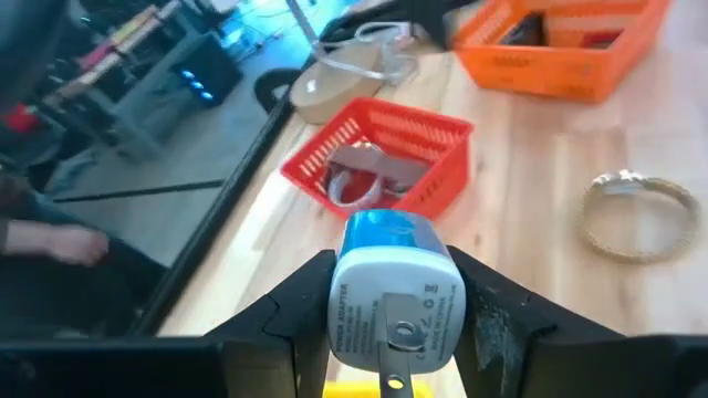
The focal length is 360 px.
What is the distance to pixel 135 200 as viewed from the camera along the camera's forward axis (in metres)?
3.000

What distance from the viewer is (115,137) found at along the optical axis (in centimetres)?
318.9

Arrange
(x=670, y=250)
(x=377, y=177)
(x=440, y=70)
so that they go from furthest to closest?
1. (x=440, y=70)
2. (x=377, y=177)
3. (x=670, y=250)

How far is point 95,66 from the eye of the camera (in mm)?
2755

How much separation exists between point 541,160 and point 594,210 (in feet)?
0.199

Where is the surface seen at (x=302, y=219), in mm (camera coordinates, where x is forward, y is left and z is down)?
(376, 57, 18)

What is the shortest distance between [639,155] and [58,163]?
4002 mm

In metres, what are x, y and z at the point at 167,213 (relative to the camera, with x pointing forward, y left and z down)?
(2.576, 1.365, 0.084)

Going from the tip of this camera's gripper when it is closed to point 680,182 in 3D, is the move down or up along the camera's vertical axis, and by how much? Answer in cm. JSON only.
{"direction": "up", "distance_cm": 3.1}

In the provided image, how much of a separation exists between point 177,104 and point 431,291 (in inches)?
147.79

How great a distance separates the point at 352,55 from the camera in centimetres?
49.9

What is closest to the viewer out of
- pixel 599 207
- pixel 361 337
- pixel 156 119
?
pixel 361 337

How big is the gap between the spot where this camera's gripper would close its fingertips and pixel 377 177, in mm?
217

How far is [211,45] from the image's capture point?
132.25 inches

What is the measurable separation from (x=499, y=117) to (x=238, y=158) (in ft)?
8.456

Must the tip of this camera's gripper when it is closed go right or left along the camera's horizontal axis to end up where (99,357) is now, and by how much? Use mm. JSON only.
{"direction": "left", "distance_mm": 35}

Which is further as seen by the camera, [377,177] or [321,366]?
[377,177]

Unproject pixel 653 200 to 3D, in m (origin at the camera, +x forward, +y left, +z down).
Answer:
(0.222, -0.186, -0.001)

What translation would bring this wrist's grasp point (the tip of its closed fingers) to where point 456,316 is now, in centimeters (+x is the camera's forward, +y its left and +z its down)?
(-2.6, -1.3, 0.8)

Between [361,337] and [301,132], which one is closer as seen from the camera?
[361,337]

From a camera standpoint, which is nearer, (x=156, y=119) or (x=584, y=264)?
(x=584, y=264)

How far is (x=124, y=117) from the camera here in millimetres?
3048

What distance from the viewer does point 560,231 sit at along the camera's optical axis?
23.8cm

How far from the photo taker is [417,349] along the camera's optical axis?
0.073 metres

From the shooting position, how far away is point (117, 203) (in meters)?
3.099

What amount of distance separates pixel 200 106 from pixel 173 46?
55.9 centimetres

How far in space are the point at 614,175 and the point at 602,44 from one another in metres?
0.158
